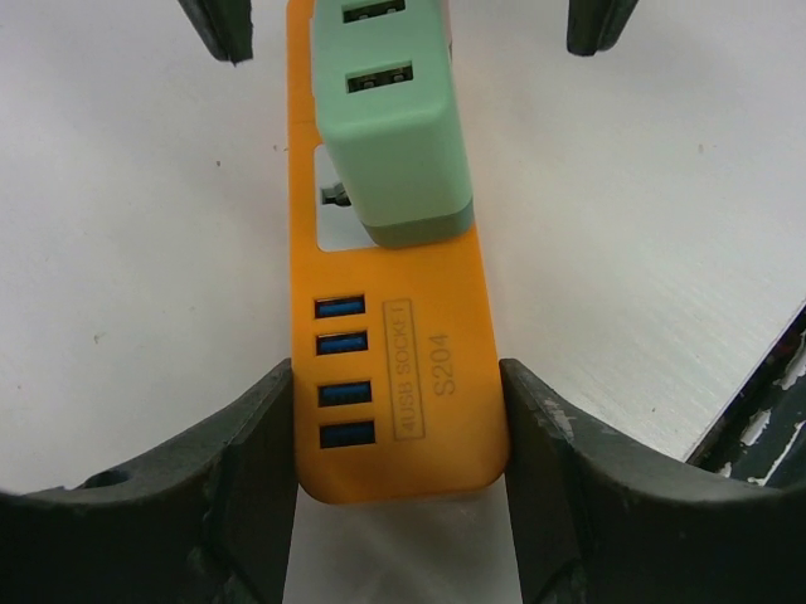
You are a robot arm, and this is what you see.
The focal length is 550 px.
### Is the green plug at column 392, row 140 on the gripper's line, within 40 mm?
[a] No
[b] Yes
[a]

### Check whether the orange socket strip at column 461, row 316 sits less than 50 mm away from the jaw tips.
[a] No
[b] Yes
[b]

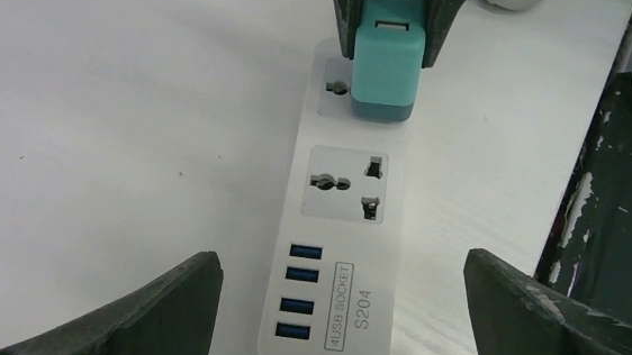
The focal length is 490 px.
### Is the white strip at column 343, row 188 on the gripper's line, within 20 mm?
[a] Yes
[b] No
[b]

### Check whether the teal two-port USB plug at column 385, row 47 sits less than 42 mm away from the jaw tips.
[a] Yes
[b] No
[b]

